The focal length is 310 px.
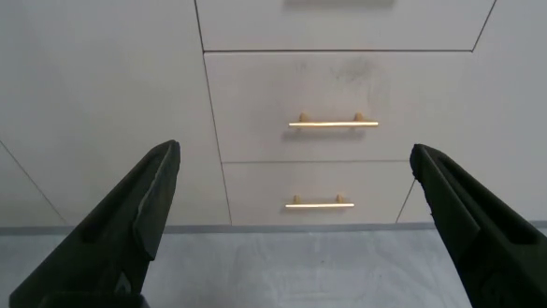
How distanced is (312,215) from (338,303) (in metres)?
0.206

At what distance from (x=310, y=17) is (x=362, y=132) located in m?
0.222

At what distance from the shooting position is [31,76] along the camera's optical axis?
46.5 cm

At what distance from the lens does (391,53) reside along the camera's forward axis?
444mm

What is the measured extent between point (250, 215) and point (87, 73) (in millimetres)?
420

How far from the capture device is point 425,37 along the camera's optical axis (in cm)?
43.0

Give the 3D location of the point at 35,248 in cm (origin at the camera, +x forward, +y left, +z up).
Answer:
(80.9, 63.9, -25.3)

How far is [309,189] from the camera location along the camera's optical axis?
637 millimetres

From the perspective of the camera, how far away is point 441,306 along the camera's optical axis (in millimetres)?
676

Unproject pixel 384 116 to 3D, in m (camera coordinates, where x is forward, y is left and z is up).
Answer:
(0.517, -0.189, 0.063)

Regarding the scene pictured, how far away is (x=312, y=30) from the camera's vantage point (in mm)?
422

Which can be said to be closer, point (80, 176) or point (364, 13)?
point (364, 13)

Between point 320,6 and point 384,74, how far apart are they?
0.478 feet

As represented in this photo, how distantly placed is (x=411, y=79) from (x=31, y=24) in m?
0.548

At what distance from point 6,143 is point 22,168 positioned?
6.4cm

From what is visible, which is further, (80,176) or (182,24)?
(80,176)

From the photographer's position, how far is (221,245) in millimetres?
801

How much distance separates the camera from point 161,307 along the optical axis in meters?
0.692

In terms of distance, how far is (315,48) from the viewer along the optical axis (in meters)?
0.438

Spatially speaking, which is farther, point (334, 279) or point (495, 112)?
point (334, 279)

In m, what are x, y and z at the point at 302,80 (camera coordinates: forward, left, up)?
(0.470, -0.044, 0.113)
